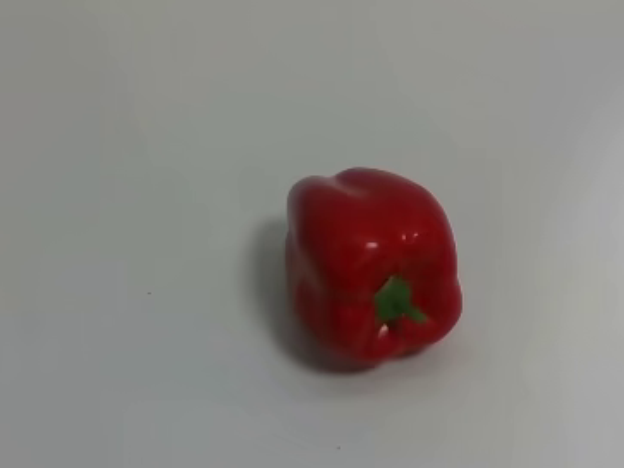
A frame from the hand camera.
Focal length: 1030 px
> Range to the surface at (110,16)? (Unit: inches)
24.9
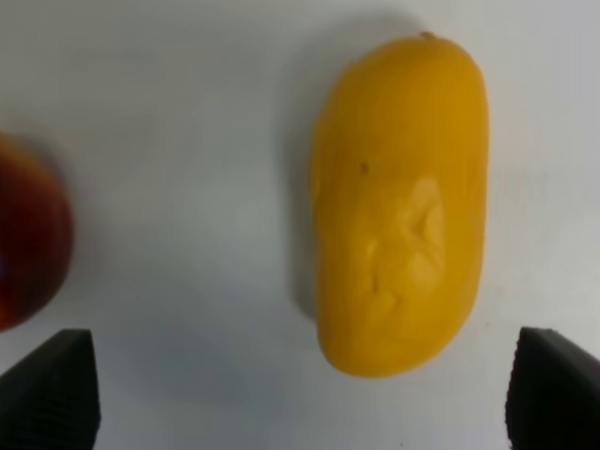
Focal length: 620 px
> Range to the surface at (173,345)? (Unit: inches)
10.9
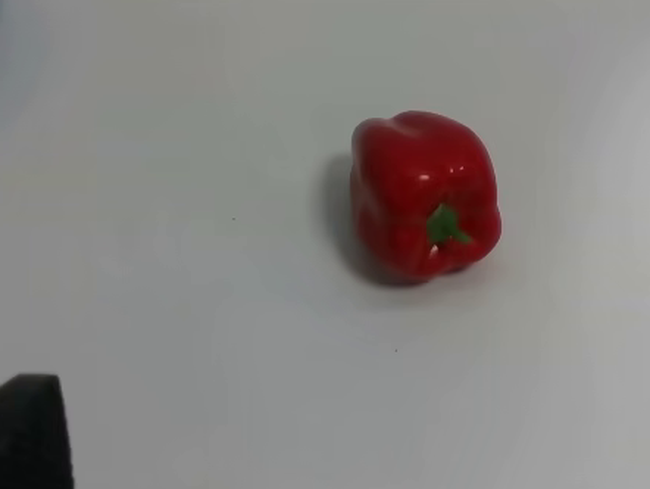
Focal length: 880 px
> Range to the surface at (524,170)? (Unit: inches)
19.8
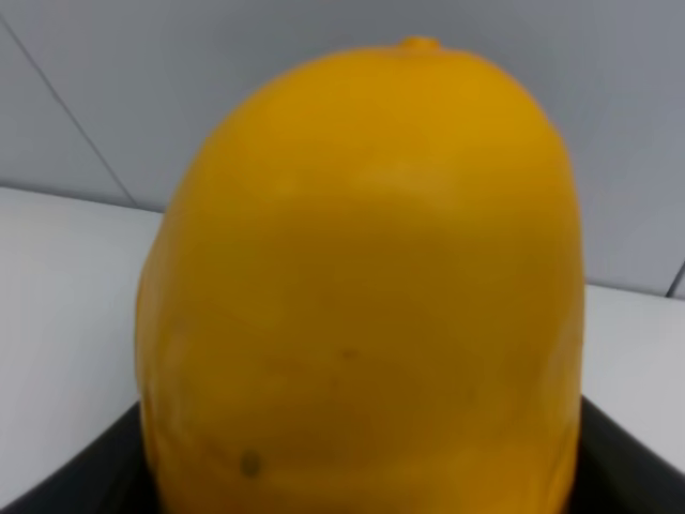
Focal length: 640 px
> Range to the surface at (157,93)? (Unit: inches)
14.1
